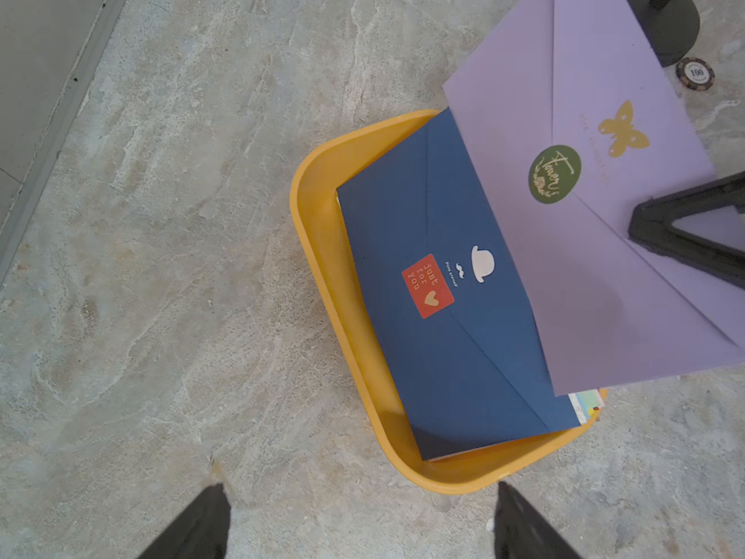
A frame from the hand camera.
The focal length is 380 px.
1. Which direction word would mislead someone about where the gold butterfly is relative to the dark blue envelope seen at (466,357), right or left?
left
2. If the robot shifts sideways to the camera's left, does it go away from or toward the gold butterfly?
away from
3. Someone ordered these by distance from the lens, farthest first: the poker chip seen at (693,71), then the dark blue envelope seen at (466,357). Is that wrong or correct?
correct
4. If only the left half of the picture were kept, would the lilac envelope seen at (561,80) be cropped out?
yes
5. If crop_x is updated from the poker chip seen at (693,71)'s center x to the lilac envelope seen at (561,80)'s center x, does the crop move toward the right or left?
left
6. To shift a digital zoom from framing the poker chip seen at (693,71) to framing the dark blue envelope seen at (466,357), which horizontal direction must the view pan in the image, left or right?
left
